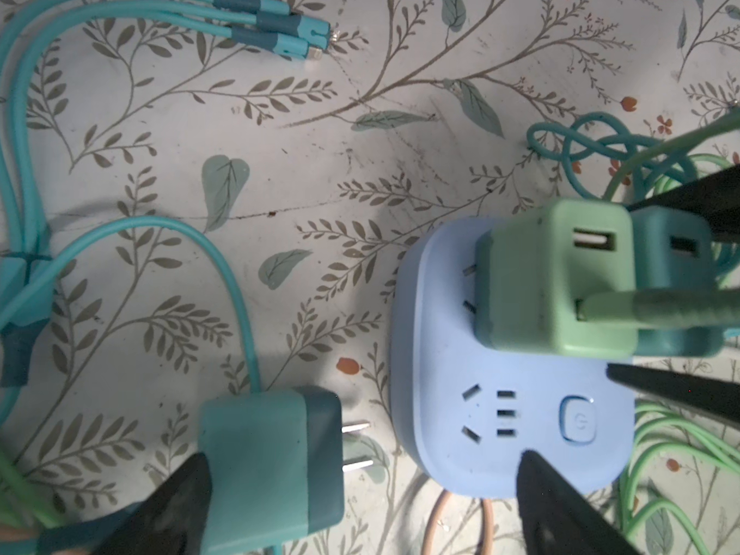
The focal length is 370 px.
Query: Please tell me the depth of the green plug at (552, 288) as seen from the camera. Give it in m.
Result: 0.097 m
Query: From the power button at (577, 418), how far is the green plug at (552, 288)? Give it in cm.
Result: 7.6 cm
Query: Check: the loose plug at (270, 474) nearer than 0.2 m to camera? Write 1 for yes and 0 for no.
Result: 1
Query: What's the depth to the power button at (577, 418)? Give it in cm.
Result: 14.6 cm
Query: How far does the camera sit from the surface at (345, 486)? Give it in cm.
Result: 15.2 cm
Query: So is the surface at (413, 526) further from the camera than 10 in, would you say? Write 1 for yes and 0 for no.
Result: 0
